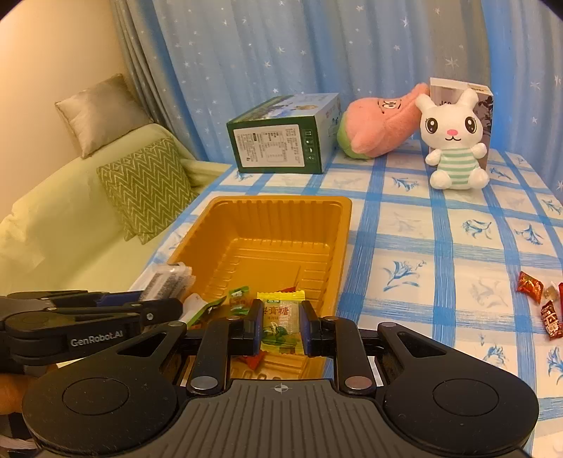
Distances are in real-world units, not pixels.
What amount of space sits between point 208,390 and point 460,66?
0.749 m

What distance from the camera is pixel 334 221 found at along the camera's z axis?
1.158ft

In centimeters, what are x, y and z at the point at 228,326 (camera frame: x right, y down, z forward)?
(-1.9, 3.0, 9.3)

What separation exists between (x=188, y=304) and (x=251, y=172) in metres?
0.379

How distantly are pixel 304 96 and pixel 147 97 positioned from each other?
1.077 metres

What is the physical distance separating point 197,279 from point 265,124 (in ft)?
1.115

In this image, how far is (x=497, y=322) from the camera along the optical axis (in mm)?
222

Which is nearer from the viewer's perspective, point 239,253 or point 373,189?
point 239,253

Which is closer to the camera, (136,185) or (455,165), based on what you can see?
(455,165)

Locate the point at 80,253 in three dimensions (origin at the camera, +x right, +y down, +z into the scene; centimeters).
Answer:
(-97.7, 4.7, 101.6)

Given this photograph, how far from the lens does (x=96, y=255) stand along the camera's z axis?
108.9 centimetres

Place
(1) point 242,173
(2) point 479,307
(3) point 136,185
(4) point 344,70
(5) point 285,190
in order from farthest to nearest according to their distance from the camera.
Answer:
(3) point 136,185
(4) point 344,70
(1) point 242,173
(5) point 285,190
(2) point 479,307

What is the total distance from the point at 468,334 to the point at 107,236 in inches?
54.98

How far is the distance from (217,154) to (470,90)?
120.8 centimetres

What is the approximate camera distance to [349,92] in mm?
713

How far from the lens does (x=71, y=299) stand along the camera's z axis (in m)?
0.162

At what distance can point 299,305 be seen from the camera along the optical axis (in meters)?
0.132

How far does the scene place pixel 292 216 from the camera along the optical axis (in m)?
0.377

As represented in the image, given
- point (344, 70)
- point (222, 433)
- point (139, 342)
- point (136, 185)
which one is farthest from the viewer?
point (136, 185)

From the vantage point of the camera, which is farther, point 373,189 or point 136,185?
point 136,185

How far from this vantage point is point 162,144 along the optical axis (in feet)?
3.638

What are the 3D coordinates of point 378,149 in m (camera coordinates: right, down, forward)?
(0.207, -0.198, 0.504)

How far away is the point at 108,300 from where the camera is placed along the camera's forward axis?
187 mm
